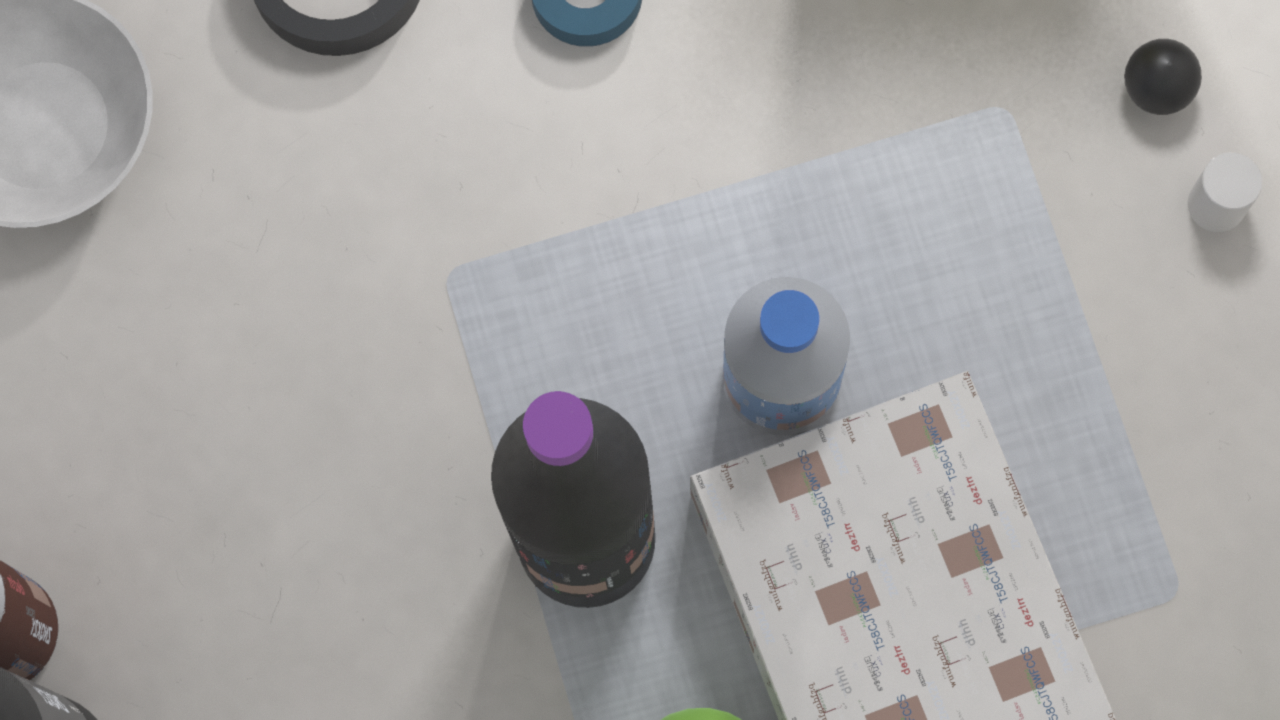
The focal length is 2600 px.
### quick q: the bottle at 576,499 under 7 ft from the cam?
1. No 2. Yes
2.

### Could you estimate how far the ball at 1163,76 is from the camera?
1. 0.5 ft 2. 4.7 ft 3. 2.2 ft 4. 1.0 ft
2.

### At what distance from the camera does the spot at pixel 791,691 appear?
1. 7.7 ft 2. 1.5 ft 3. 2.5 ft 4. 4.4 ft
4.

### How far does the spot at pixel 465,422 lie from the point of view of this shot?
1. 6.9 ft 2. 3.3 ft 3. 9.9 ft 4. 4.7 ft
4.

### What is the depth value of the spot at pixel 1218,126?
1. 1.2 ft 2. 2.5 ft 3. 4.8 ft 4. 0.6 ft
3.

### What's the depth to the spot at pixel 908,562?
1. 9.0 ft 2. 4.5 ft 3. 2.2 ft 4. 18.1 ft
2.

